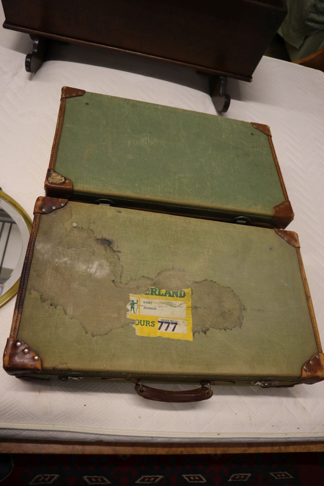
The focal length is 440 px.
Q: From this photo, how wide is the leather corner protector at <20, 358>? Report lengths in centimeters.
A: I'd say 7.4 cm.
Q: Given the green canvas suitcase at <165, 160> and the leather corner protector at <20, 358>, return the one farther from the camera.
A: It would be the green canvas suitcase.
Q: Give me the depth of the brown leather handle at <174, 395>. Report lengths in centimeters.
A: 83.2 cm.
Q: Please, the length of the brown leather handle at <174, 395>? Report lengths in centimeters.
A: I make the brown leather handle at <174, 395> about 14.5 cm.
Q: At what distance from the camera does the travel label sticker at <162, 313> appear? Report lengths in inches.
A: Close to 33.7 in.
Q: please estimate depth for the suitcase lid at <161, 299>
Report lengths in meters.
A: Depth: 0.867 m.
